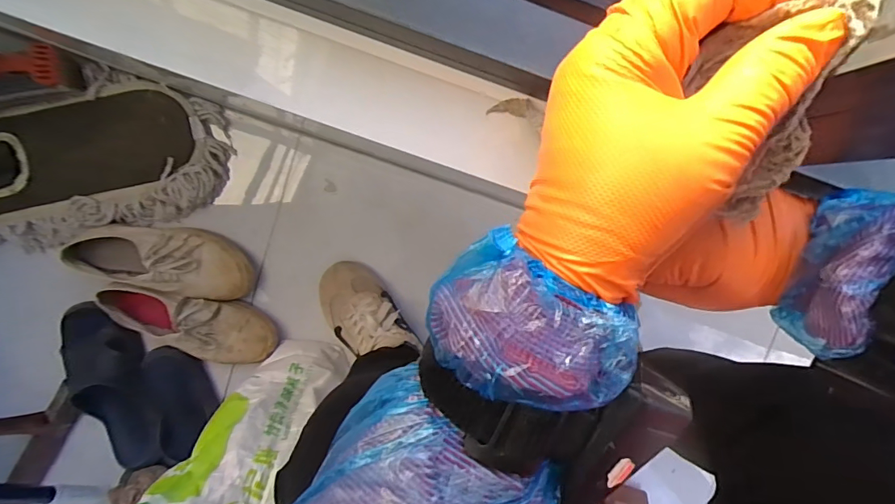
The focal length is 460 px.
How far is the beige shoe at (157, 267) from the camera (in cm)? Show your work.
Opposite edges: (63, 245), (257, 272)
Real size across the view ≈ 27.4 cm
Size in pixels = √((257 − 63)² + (272 − 245)²) = 196 px
Distance = focal length × real size / size in pixels = 460 × 27.4 / 196 = 64.3 cm
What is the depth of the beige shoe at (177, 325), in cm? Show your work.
Opposite edges: (98, 306), (278, 327)
Real size across the view ≈ 25.9 cm
Size in pixels = √((278 − 98)² + (327 − 306)²) = 181 px
Distance = focal length × real size / size in pixels = 460 × 25.9 / 181 = 65.8 cm
